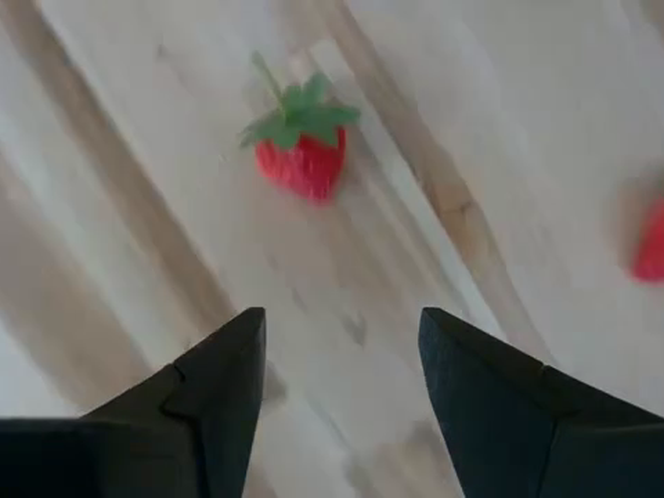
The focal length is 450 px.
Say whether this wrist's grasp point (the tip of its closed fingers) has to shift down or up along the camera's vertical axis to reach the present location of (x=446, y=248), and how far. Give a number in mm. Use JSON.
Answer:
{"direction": "up", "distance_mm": 20}

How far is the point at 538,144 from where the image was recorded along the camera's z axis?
17.5 centimetres

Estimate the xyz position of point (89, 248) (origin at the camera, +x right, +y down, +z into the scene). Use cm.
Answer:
(-10.0, 0.0, 17.9)

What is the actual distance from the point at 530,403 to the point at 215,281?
0.140m

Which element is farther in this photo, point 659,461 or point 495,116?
point 495,116

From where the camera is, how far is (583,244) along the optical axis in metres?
0.181

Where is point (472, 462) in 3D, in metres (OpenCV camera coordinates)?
(0.025, 0.039, 0.081)

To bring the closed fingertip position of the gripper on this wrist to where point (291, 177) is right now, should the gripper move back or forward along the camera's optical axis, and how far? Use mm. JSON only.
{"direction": "forward", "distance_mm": 52}

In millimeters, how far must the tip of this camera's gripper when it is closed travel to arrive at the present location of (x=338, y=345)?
78

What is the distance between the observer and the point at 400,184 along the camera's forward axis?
0.581ft

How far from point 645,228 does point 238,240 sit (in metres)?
0.160

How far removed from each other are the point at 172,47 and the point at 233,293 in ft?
0.324

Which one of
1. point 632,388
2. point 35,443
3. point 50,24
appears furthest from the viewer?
point 632,388

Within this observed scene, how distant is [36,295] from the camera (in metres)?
0.182

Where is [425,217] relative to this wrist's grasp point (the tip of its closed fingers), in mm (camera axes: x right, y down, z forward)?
(32, -32, 69)

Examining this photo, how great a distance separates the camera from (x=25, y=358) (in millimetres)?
187

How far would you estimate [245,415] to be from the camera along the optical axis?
0.082 m

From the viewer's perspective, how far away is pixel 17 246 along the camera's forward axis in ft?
0.588

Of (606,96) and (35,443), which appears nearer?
(35,443)

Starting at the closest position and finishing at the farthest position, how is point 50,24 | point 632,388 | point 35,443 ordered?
point 35,443 < point 50,24 < point 632,388

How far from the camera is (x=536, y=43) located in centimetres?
17.0

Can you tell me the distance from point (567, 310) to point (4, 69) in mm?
244

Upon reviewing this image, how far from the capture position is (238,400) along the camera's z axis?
7.7 centimetres

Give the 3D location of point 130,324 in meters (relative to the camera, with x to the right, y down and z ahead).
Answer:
(-0.085, 0.032, 0.184)

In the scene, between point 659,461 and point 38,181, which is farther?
point 38,181

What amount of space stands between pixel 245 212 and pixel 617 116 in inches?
5.78

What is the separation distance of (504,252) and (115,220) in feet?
0.514
